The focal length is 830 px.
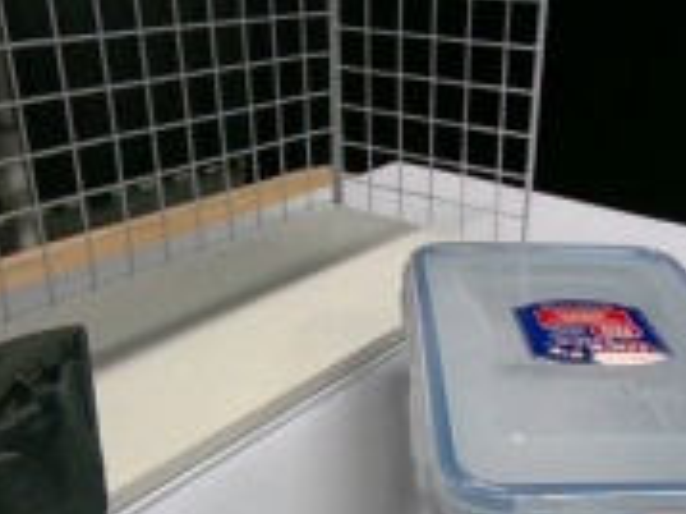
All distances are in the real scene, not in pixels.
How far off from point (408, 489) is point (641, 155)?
1.708ft

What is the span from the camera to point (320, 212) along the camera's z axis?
23.71 inches

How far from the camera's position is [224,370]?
15.55 inches

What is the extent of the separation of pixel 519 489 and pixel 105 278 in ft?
1.15

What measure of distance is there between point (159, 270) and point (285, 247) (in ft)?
0.26

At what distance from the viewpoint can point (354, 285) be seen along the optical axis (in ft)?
1.58

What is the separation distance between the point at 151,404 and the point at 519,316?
0.541 ft

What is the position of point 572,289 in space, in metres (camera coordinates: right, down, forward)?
(0.096, 0.014, 0.339)

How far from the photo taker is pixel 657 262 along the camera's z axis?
1.193ft

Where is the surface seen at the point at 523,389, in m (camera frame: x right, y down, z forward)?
(0.059, 0.043, 0.264)

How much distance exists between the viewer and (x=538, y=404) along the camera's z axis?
256 millimetres

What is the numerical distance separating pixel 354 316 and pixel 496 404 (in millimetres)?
195

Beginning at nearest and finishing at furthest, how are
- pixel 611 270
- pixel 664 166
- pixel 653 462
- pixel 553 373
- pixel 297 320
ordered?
pixel 653 462
pixel 553 373
pixel 611 270
pixel 297 320
pixel 664 166

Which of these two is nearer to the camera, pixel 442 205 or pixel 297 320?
pixel 297 320

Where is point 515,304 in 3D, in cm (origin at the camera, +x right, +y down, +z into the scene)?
(6.9, 1.9, 32.6)

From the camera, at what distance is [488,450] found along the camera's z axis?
0.765ft

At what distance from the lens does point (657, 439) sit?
0.771 ft

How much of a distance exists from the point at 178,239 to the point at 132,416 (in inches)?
8.68

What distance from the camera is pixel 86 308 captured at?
0.46 metres

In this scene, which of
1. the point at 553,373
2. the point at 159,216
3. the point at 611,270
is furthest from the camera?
the point at 159,216

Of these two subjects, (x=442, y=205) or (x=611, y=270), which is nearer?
(x=611, y=270)

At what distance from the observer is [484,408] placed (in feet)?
0.83

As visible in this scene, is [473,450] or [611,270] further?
[611,270]
